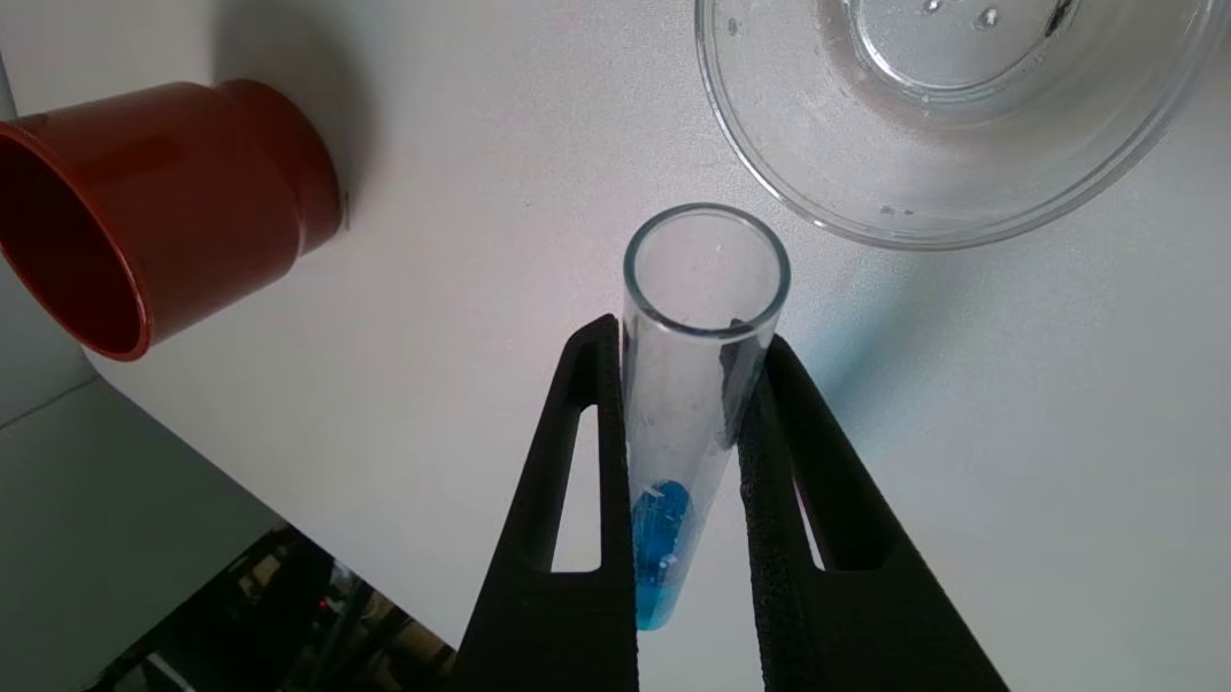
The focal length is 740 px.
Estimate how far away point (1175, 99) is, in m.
0.12
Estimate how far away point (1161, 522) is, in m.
0.20
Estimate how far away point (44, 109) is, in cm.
37.3
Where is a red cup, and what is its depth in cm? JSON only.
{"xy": [155, 192], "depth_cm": 22.9}
